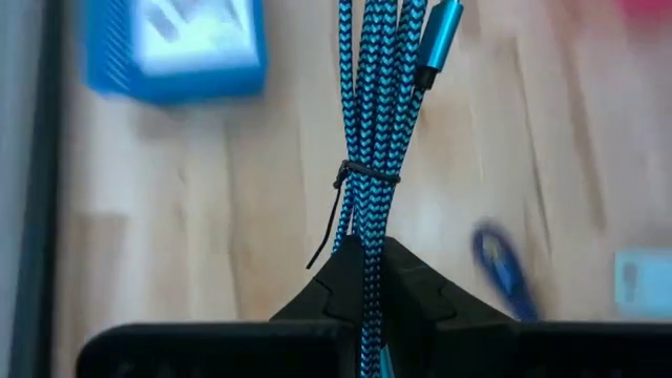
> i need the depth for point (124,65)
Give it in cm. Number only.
23.7
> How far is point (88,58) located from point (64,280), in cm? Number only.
16.5
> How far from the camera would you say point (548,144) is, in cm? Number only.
26.2
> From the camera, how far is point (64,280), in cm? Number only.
25.5
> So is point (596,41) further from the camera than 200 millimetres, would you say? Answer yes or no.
yes
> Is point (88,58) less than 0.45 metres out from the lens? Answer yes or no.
yes
